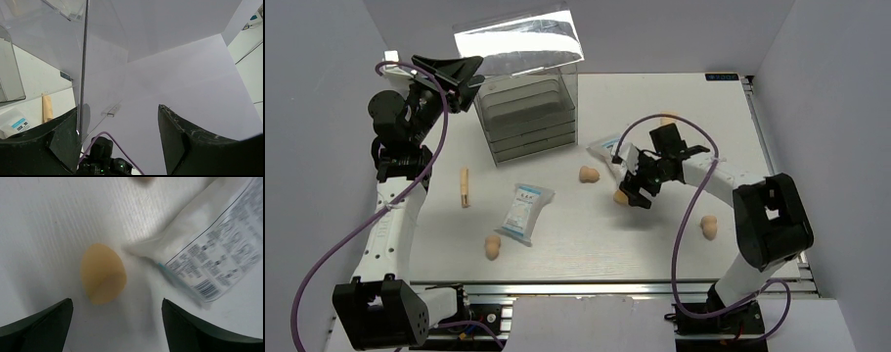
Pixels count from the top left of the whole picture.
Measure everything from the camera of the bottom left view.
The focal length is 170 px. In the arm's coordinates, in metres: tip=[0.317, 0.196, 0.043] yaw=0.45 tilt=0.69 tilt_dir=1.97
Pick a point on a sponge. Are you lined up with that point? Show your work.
Sponge: pixel (103, 273)
Going straight down, the gripper lands at: (116, 293)
Offset right in the image: about -0.014 m
Offset up in the image: about 0.021 m
Image right, in the arm's axes = (cos(yaw), sin(yaw)) = (cos(0.45), sin(0.45)) = (0.900, 0.435)
Image up, in the arm's axes = (-sin(yaw), cos(yaw)) = (-0.435, 0.900)
Move = offset right * image right + offset up * image up = -0.014 * (0.900, 0.435) + 0.021 * (-0.435, 0.900) = (-0.022, 0.013) m
Target = tip + move = (0.317, 0.196) + (-0.022, 0.013) = (0.295, 0.209) m
Distance to move = sqrt((-0.022)^2 + 0.013^2) = 0.026 m
Lined up (within 0.02 m)? 0.026 >= 0.02, so no
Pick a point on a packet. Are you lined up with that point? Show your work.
Packet: pixel (211, 250)
Going straight down, the gripper lands at: (116, 293)
Offset right in the image: about 0.068 m
Offset up in the image: about 0.046 m
Image right, in the arm's axes = (cos(yaw), sin(yaw)) = (cos(0.45), sin(0.45)) = (0.900, 0.435)
Image up, in the arm's axes = (-sin(yaw), cos(yaw)) = (-0.435, 0.900)
Move = offset right * image right + offset up * image up = 0.068 * (0.900, 0.435) + 0.046 * (-0.435, 0.900) = (0.041, 0.071) m
Target = tip + move = (0.317, 0.196) + (0.041, 0.071) = (0.358, 0.267) m
Distance to move = sqrt(0.041^2 + 0.071^2) = 0.082 m
Lined up (within 0.02 m)? 0.082 >= 0.02, so no
